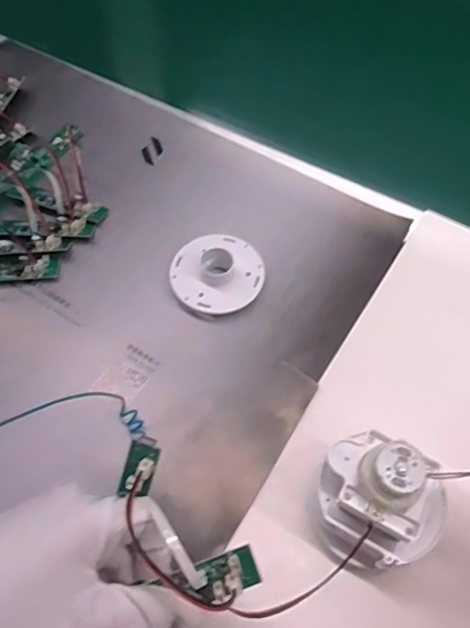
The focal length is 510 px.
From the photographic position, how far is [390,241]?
0.419 metres

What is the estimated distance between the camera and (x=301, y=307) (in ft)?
1.263

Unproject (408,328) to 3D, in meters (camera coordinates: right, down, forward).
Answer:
(0.134, 0.011, 0.391)

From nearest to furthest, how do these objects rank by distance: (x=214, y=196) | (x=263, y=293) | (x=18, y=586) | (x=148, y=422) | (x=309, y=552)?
(x=18, y=586) < (x=309, y=552) < (x=148, y=422) < (x=263, y=293) < (x=214, y=196)

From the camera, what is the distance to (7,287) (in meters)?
0.396

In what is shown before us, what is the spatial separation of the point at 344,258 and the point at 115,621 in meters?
0.292

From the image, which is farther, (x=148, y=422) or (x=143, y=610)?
(x=148, y=422)

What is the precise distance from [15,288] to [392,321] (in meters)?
0.290

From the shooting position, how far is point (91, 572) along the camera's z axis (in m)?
0.227

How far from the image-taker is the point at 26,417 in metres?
0.304

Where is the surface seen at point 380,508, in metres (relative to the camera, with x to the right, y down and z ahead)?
(0.073, 0.096, 0.256)

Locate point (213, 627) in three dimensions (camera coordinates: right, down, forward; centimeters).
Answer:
(-1.1, 17.4, 29.0)

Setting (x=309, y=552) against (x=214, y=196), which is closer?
(x=309, y=552)

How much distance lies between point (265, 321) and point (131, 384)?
0.345 ft

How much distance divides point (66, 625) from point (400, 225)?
0.361m

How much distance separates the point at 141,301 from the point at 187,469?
0.129 metres

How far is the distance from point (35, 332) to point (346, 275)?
9.40 inches

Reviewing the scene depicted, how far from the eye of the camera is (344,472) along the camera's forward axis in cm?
26.8

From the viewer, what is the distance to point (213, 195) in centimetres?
44.7

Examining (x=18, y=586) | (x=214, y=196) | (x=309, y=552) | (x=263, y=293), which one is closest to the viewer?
(x=18, y=586)

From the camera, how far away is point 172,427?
13.37 inches

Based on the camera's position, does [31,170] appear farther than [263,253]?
Yes

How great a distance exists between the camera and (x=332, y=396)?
0.353 m
